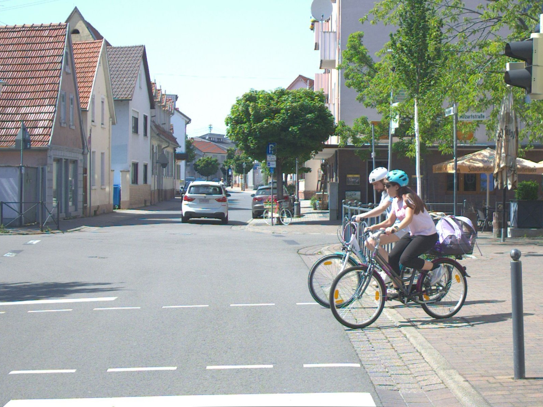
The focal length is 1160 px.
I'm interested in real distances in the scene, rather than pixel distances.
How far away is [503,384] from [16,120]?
37.4m

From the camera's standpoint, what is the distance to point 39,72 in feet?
146

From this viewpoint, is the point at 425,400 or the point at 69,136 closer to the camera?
the point at 425,400

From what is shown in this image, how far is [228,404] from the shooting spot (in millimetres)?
7679

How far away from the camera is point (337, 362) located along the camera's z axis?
30.6ft

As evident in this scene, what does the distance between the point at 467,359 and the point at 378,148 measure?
31461 mm

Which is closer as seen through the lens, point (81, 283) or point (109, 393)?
point (109, 393)

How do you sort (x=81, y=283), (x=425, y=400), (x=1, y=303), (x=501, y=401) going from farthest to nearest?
(x=81, y=283) → (x=1, y=303) → (x=425, y=400) → (x=501, y=401)

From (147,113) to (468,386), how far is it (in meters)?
58.0

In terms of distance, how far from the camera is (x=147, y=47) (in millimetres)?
65853

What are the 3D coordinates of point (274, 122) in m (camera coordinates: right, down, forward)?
(0.09, -2.89, 41.67)

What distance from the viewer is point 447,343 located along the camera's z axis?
998 centimetres

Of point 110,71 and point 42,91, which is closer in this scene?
point 42,91

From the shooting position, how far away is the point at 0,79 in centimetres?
4488

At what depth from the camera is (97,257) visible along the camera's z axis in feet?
77.6

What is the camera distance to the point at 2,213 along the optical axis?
126ft

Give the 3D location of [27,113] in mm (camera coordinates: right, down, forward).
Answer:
(-9107, -3336, 43500)

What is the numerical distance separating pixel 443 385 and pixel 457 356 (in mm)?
1143

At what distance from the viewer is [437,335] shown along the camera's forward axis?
34.4 feet

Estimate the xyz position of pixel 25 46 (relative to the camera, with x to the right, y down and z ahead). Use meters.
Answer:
(-9.62, -6.10, 45.56)

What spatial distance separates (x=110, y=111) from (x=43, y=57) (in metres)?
8.05

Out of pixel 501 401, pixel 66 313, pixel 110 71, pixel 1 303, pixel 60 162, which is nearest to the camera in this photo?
pixel 501 401

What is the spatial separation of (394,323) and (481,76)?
16.2 metres
